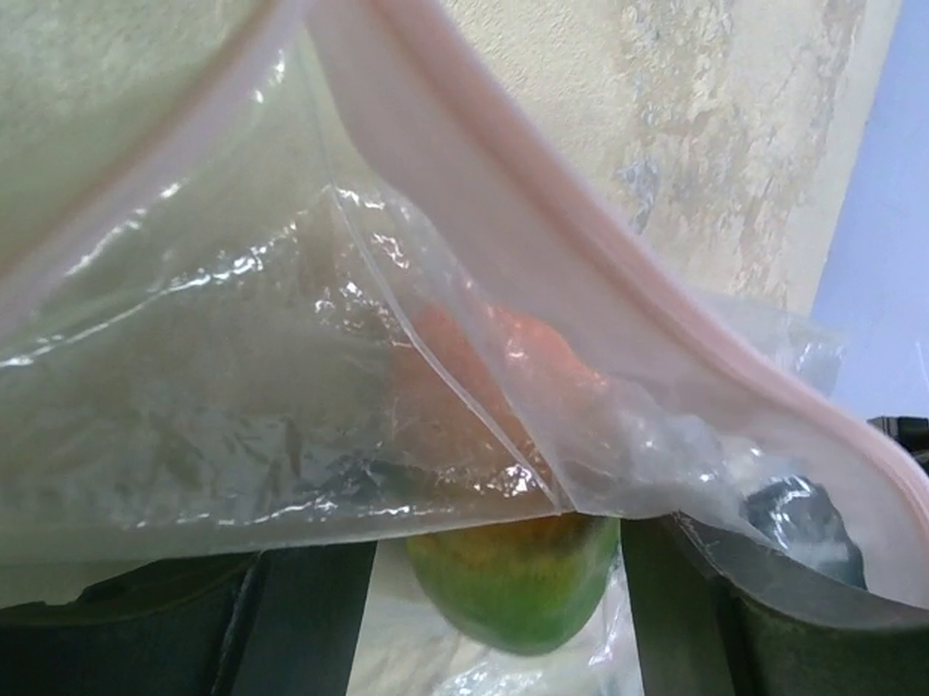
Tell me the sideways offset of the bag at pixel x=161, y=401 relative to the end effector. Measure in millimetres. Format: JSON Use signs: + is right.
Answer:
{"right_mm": -56}
